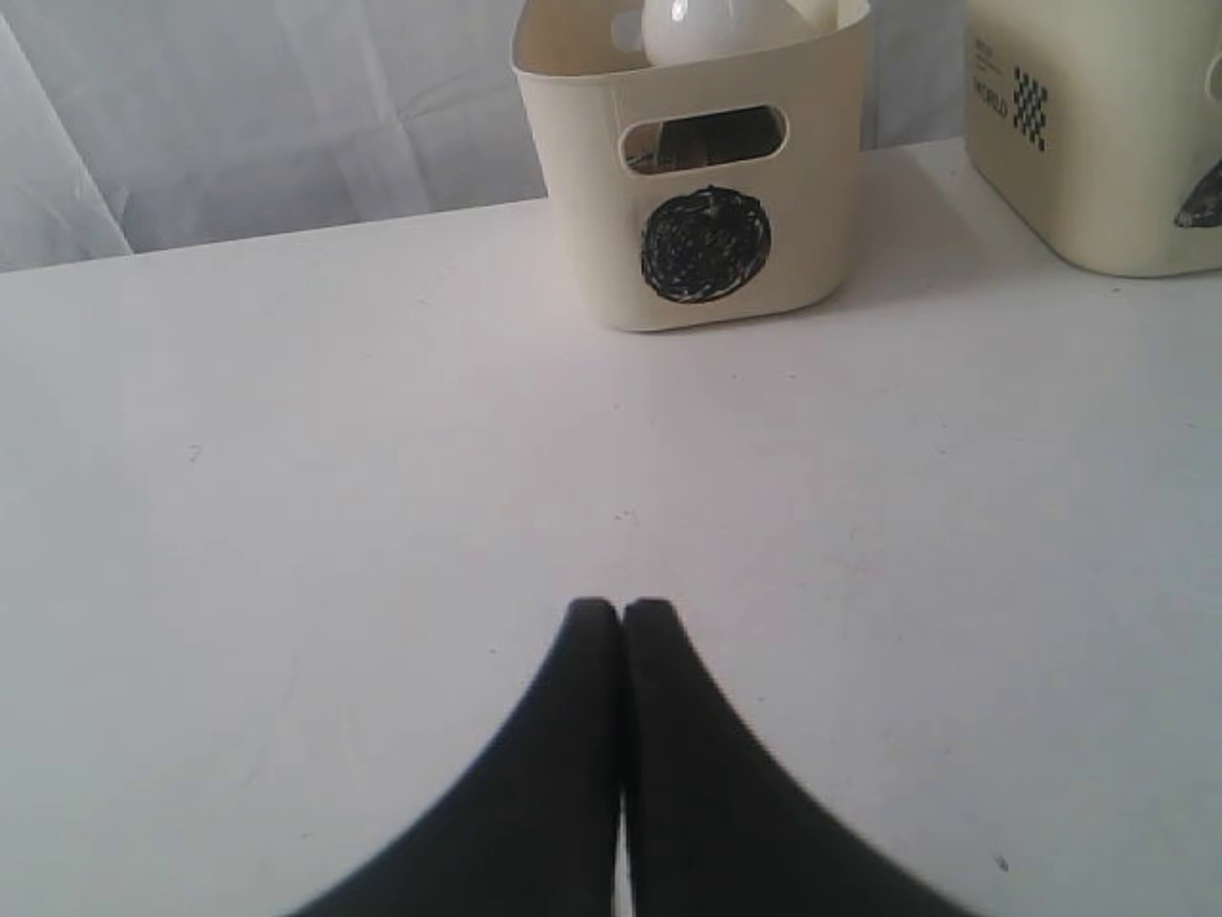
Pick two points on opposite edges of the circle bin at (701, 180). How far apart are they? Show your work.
True span ≈ 15.8 cm
Edge pixels: (543, 165), (858, 165)
Apparent span = 858 - 543 = 315 px
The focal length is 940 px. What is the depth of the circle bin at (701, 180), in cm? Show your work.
Distance from the camera = focal length * true span / apparent span = 940 * 15.8 / 315 = 47.1 cm
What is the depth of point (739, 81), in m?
0.421
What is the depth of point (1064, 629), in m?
0.314
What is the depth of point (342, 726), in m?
0.322
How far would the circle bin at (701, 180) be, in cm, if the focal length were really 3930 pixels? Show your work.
Distance from the camera = focal length * true span / apparent span = 3930 * 15.8 / 315 = 197.1 cm
